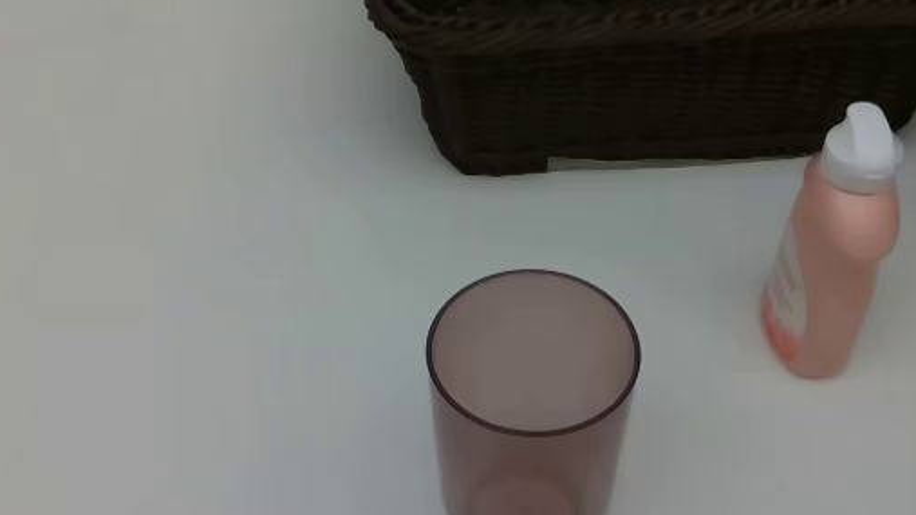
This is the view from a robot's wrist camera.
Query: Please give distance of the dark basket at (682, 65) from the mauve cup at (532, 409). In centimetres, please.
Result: 18 cm.
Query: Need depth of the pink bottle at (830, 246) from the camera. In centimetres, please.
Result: 42 cm.
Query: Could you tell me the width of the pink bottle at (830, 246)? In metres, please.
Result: 0.04 m.
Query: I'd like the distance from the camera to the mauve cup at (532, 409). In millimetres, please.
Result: 413 mm.
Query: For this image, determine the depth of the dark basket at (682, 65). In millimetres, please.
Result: 495 mm.
